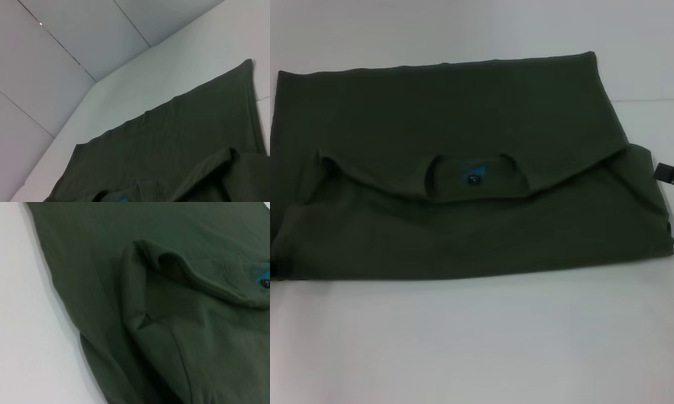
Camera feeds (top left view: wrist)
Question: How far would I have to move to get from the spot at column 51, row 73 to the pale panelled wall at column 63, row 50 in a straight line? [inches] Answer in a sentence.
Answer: As the crow flies, the spot at column 51, row 73 to the pale panelled wall at column 63, row 50 is 5.5 in.

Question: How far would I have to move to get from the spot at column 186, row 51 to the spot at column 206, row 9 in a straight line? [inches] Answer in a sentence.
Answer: As the crow flies, the spot at column 186, row 51 to the spot at column 206, row 9 is 9.2 in.

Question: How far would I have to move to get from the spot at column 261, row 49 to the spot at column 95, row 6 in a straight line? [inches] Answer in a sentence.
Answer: As the crow flies, the spot at column 261, row 49 to the spot at column 95, row 6 is 27.5 in.

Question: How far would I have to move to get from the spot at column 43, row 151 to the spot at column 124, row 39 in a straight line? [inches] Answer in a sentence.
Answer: As the crow flies, the spot at column 43, row 151 to the spot at column 124, row 39 is 21.2 in.

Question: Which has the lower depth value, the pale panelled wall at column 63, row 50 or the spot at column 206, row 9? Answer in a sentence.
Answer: Between the pale panelled wall at column 63, row 50 and the spot at column 206, row 9, the one that comes first in depth is the spot at column 206, row 9.

